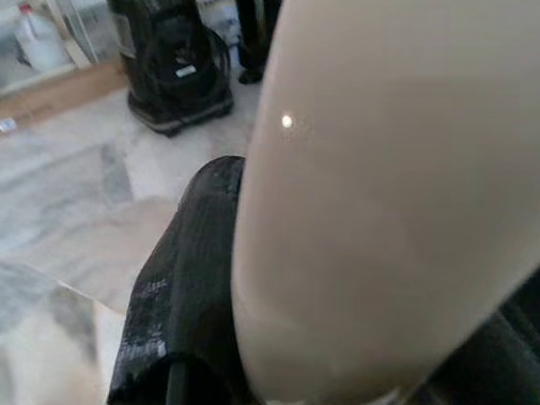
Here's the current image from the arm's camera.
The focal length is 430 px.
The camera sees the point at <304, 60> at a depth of 0.060 meters.
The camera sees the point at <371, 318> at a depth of 0.071 meters.
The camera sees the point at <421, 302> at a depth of 0.068 meters.
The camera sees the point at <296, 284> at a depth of 0.072 meters.
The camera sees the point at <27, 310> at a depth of 0.897 meters.
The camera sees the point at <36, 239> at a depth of 1.022 meters.
